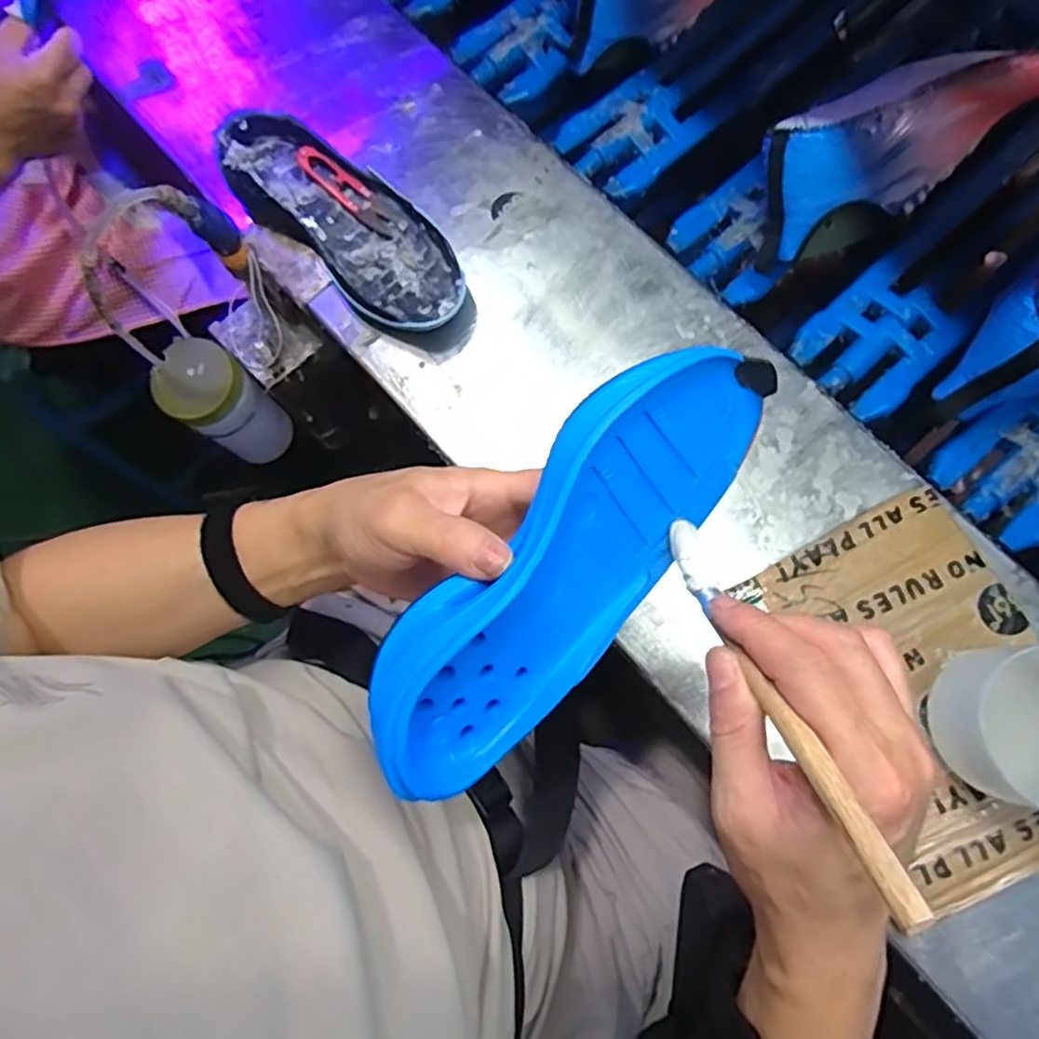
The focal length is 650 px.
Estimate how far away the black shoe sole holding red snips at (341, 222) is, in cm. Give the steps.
Edges: (225, 121), (455, 318)
Real size ≈ 24.0 cm
Size in pixels = sqrt((455 - 225)^2 + (318 - 121)^2) = 303 px
Depth = focal length * real size / size in pixels = 650 * 24.0 / 303 = 51.5 cm
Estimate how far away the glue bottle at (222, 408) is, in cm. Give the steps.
Edges: (162, 357), (288, 450)
Real size ≈ 15.1 cm
Size in pixels = sqrt((288 - 162)^2 + (450 - 357)^2) = 157 px
Depth = focal length * real size / size in pixels = 650 * 15.1 / 157 = 62.5 cm
